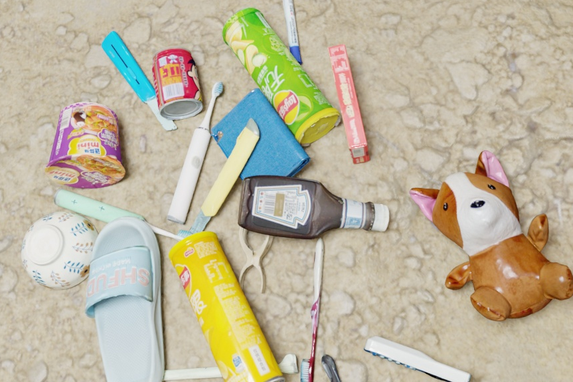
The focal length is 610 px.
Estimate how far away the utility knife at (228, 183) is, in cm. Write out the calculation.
Opposite edges: (256, 123), (199, 232)
True size across the line of sight ≈ 17.1 cm
Apparent size = √((256 - 199)² + (232 - 123)²) = 123 px
Depth = focal length · true size / apparent size = 610 · 17.1 / 123 = 84.8 cm
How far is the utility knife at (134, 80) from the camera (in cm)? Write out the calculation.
Opposite edges: (107, 35), (170, 130)
True size across the line of sight ≈ 18.0 cm
Apparent size = √((170 - 107)² + (130 - 35)²) = 114 px
Depth = focal length · true size / apparent size = 610 · 18.0 / 114 = 96.3 cm
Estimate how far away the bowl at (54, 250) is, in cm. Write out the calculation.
Opposite edges: (59, 211), (58, 289)
True size across the line of sight ≈ 11.2 cm
Apparent size = √((59 - 58)² + (289 - 211)²) = 78 px
Depth = focal length · true size / apparent size = 610 · 11.2 / 78 = 87.6 cm
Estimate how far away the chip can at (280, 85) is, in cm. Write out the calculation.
Opposite edges: (234, 14), (324, 134)
True size across the line of sight ≈ 21.8 cm
Apparent size = √((324 - 234)² + (134 - 14)²) = 150 px
Depth = focal length · true size / apparent size = 610 · 21.8 / 150 = 88.7 cm
